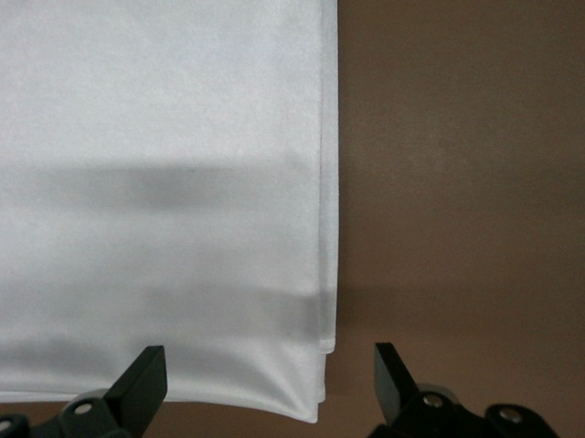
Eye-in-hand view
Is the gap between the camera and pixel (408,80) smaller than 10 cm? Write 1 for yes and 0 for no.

0

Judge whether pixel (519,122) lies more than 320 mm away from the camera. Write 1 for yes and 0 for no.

0

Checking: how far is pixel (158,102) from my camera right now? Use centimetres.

Its depth is about 21.6 cm.

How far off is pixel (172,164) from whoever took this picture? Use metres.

Estimated at 0.221 m.

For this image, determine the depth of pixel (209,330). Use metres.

0.230 m from the camera.

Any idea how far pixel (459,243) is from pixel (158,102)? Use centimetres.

Approximately 20.9 cm.

